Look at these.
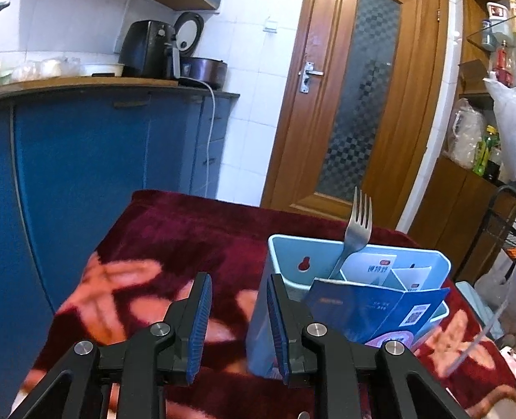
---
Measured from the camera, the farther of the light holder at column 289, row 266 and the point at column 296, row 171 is the point at column 296, row 171.
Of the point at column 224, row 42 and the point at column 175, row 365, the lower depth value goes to the point at column 175, row 365.
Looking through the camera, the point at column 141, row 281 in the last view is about 25 cm away.
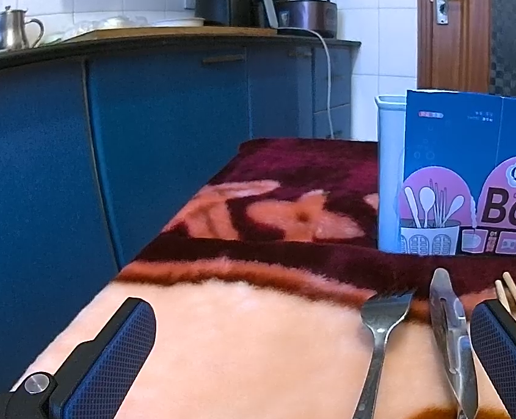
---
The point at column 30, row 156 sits 51 cm from the camera.
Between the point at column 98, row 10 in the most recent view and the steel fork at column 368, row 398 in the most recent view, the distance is 126 cm.
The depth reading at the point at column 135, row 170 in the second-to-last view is 75 cm.
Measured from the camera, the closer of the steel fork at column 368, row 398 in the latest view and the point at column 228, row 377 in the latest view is the steel fork at column 368, row 398 in the latest view.
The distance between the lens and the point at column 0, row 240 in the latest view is 49 cm.
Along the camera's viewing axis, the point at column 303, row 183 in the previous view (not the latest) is 148 cm out.
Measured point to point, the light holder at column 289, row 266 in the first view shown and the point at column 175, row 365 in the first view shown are 15 cm apart.
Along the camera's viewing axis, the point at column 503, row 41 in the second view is 111 cm out.
